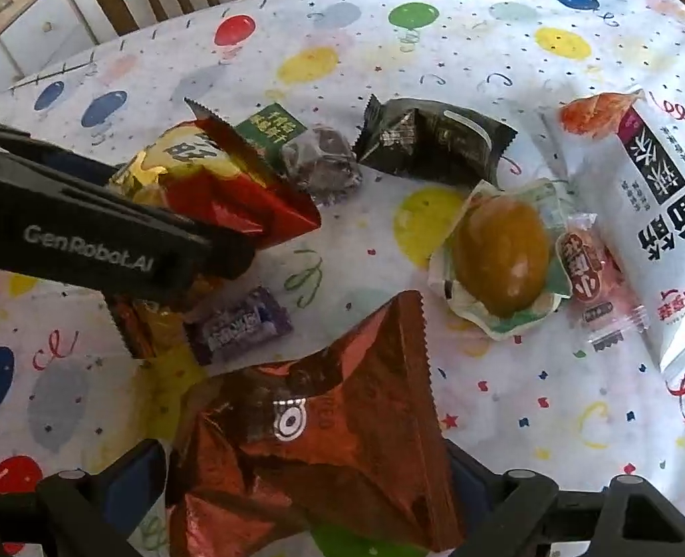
Guess how far the vacuum-packed brown egg located at (498, 256) is from the lens. Tell me briefly.
Answer:
Somewhere near 17.7 cm.
Does the small purple candy wrapper located at (240, 323) lie beyond 10 cm of the camera?
Answer:
Yes.
Estimate the real-world distance between the long white noodle-snack pack located at (673, 222) and the spot at pixel (292, 26). Tell me briefly.
Answer:
roughly 32.8 cm
Any idea how far the small purple candy wrapper located at (240, 323) is from the shiny copper-red foil pouch located at (323, 443)? Tell me briefly.
Answer:
I get 9.8 cm.
Need depth of the black foil packet located at (427, 139) from the camera. Tell me briefly.
Answer:
22.0 cm from the camera.
